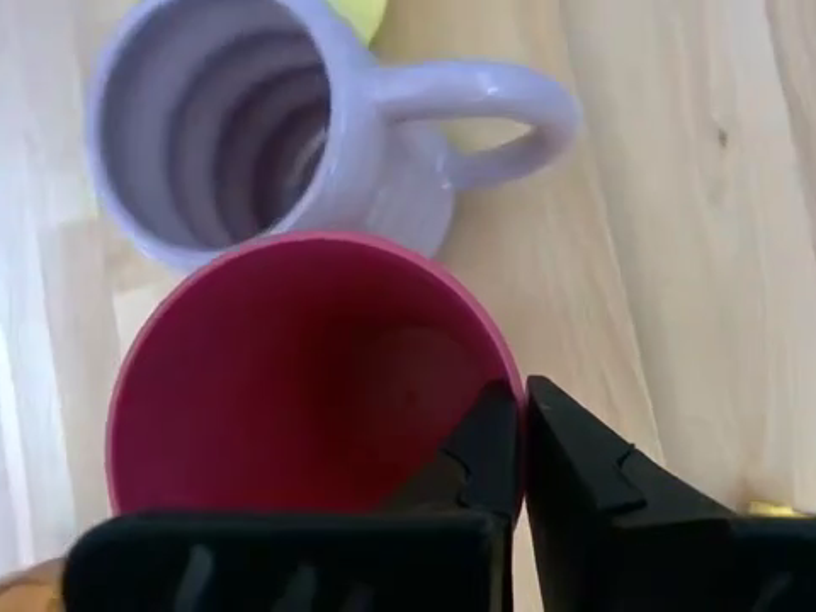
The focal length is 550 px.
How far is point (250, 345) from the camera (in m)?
0.129
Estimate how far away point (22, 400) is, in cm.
34.0
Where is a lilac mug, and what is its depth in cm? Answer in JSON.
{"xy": [209, 130], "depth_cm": 18.5}
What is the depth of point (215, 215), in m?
0.190
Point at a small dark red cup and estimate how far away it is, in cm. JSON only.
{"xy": [315, 296], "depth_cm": 13.0}
